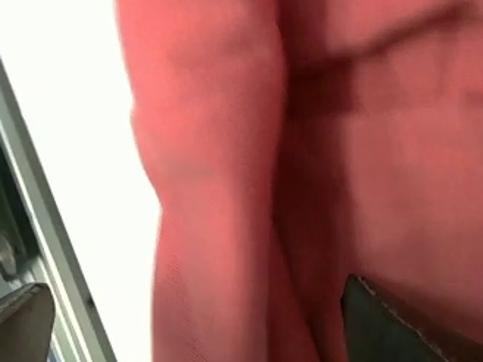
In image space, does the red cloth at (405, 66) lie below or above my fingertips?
Above.
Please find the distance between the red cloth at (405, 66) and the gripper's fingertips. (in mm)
About 73 millimeters.
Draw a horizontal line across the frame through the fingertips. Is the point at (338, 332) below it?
Yes.
